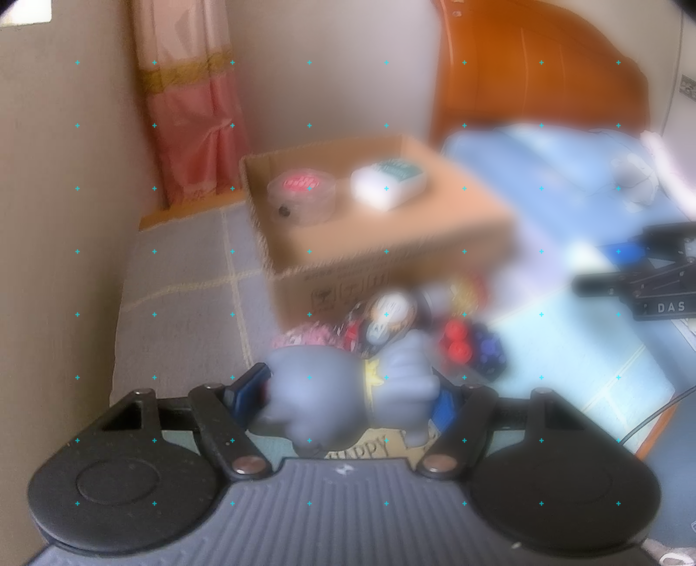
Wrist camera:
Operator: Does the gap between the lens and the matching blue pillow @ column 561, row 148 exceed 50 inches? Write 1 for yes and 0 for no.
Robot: 0
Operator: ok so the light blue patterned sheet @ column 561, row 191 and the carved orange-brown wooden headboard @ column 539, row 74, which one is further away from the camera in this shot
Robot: carved orange-brown wooden headboard
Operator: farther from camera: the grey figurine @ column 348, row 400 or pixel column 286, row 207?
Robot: pixel column 286, row 207
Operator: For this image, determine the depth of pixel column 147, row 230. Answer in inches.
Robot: 15.4
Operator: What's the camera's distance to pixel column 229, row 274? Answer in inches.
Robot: 13.2
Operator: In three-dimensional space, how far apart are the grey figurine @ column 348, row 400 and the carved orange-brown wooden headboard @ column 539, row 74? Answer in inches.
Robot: 55.5
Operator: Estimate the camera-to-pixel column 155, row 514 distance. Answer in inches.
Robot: 1.6
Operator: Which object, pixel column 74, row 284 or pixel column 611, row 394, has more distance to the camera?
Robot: pixel column 74, row 284
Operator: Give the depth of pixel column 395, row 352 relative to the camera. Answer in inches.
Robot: 4.8
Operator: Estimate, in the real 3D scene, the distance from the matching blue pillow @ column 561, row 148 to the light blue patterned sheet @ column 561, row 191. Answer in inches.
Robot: 8.5
